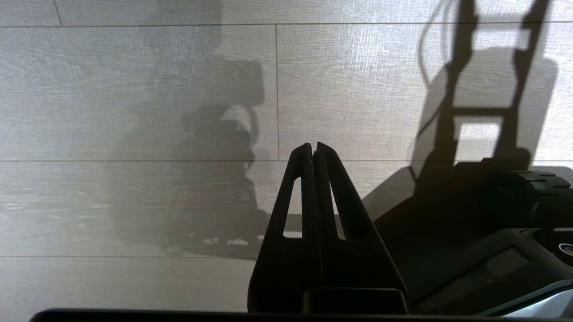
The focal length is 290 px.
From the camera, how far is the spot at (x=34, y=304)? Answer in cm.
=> That's 60.8 centimetres.
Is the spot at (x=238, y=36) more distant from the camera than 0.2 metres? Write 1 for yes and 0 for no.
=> 1
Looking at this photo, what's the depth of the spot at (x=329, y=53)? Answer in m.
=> That's 0.394 metres.
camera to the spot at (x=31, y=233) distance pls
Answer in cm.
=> The camera is 53.4 centimetres from the spot at (x=31, y=233).
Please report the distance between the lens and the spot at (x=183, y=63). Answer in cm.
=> The depth is 40.2 centimetres.
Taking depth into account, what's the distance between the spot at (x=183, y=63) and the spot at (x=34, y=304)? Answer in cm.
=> roughly 62.1 centimetres
